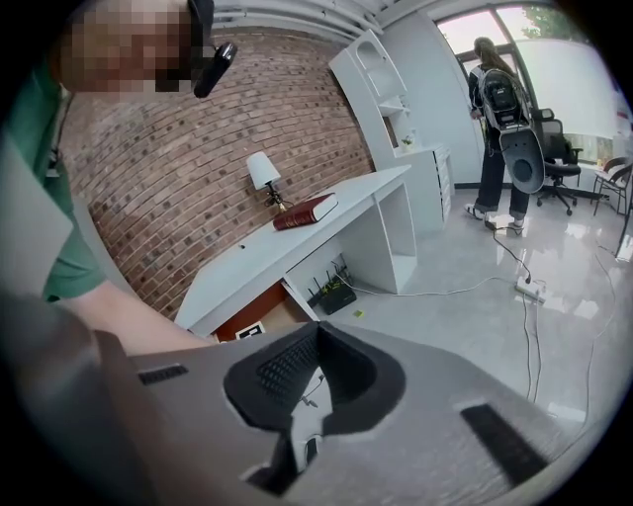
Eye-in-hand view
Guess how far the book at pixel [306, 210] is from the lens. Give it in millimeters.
447 millimeters
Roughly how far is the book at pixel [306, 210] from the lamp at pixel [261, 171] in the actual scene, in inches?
18.7 inches
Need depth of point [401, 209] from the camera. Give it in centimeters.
88.4 centimeters
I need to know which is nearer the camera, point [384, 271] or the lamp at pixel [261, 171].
the lamp at pixel [261, 171]
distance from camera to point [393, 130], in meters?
1.480 meters
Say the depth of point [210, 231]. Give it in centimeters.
73.7 centimeters
